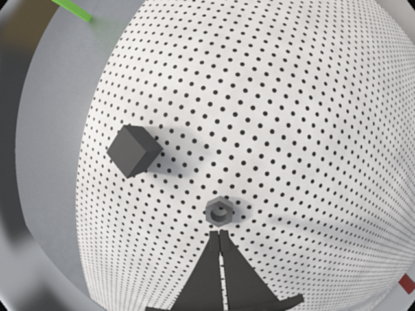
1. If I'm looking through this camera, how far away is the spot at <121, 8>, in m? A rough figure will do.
0.97 metres.
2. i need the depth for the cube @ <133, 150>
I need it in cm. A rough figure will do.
12 centimetres.
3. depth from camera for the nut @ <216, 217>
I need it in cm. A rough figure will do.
15 centimetres.
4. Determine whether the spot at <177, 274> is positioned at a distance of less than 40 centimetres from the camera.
Yes.
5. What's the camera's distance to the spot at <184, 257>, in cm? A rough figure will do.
17 centimetres.
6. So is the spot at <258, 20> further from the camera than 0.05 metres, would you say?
Yes.
